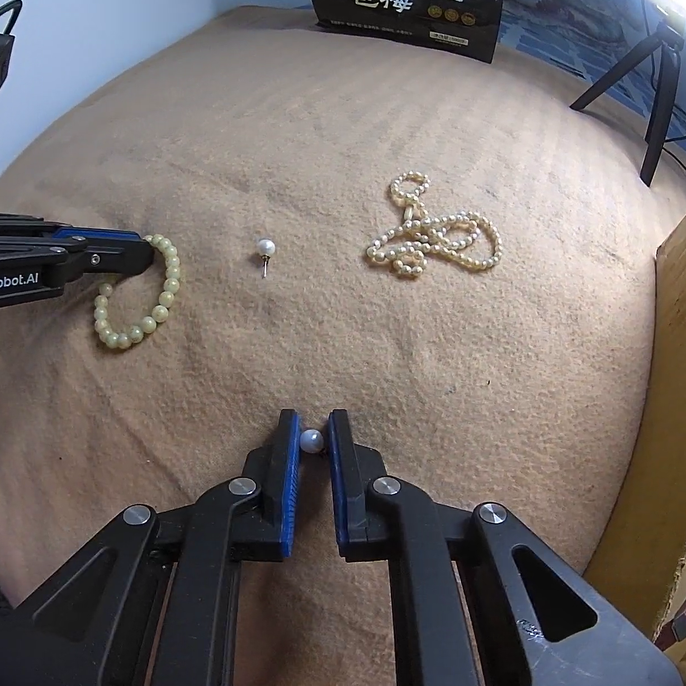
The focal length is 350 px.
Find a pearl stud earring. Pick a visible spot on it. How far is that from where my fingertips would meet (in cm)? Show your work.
Where the fingertips would meet: at (316, 426), depth: about 12.9 cm
Pearl stud earring: at (265, 247), depth: about 15.3 cm
Ahead = object depth - fingertip depth = 15.3 - 12.9 = 2.4 cm
Right of the fingertips: about -2.3 cm
Down from the fingertips: about -7.5 cm
Total distance = sqrt(ahead^2 + right^2 + down^2) = sqrt(2.4^2 + (-2.3)^2 + (-7.5)^2) = 8.2 cm
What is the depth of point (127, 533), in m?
0.058
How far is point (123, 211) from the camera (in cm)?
18.9
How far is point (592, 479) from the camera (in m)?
0.098
